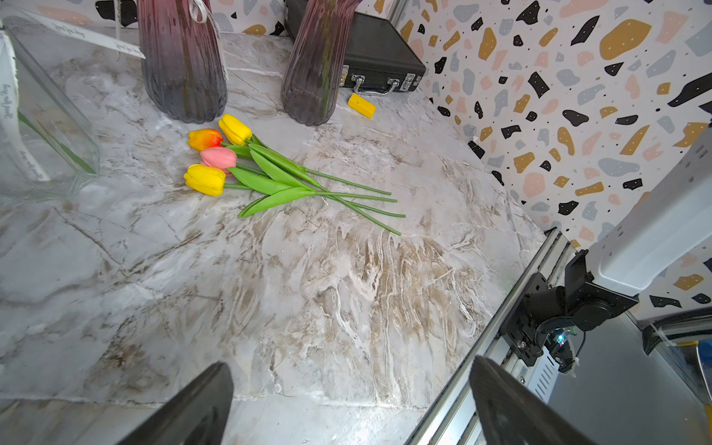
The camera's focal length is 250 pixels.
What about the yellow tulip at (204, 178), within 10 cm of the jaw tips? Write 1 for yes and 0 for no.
0
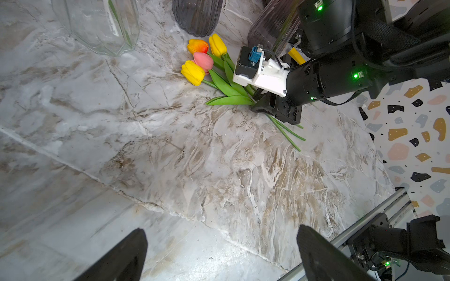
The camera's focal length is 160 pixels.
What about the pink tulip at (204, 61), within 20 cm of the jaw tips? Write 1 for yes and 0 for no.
0
